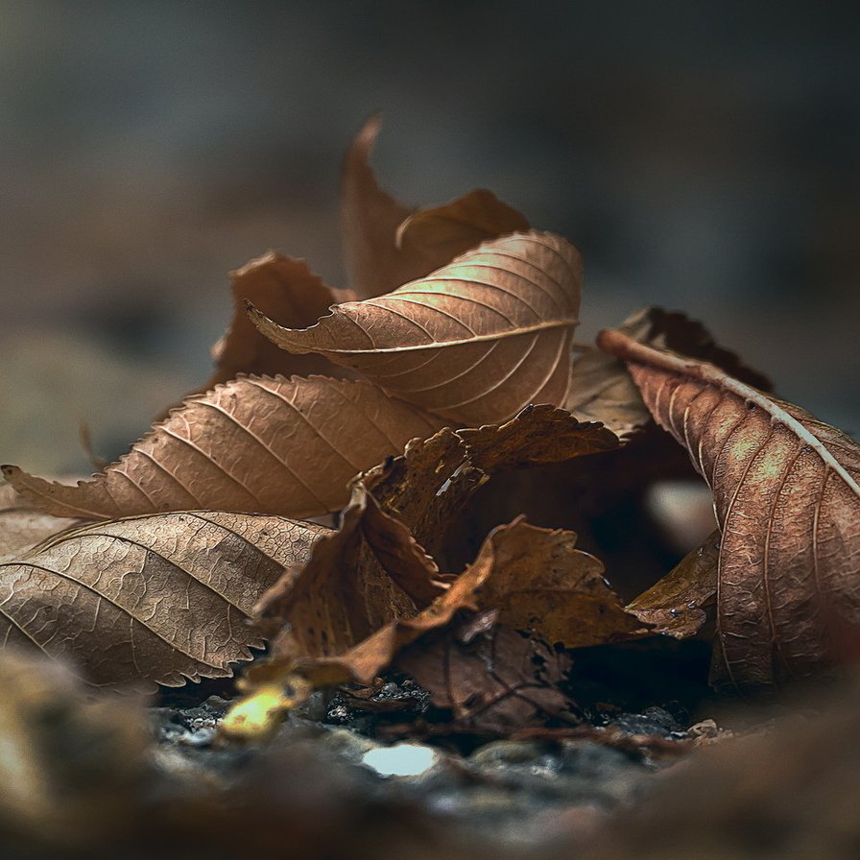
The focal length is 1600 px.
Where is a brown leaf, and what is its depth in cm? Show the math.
Pixel: (245, 452)
Edges: (27, 496), (437, 419)
Size in the image = sqrt((437 - 27)**2 + (496 - 419)**2) = 417 px
True size ~ 6.2 cm
Distance = focal length * true size / size in the image = 1600 * 6.2 / 417 = 23.8 cm
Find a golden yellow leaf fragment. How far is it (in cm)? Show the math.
Pixel: (264, 708)
Edges: (223, 735), (307, 681)
Size in the image = sqrt((307 - 223)**2 + (735 - 681)**2) = 100 px
True size ~ 1.2 cm
Distance = focal length * true size / size in the image = 1600 * 1.2 / 100 = 19.2 cm
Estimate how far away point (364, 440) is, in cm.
24.4
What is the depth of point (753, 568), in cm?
21.8
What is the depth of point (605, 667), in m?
0.223
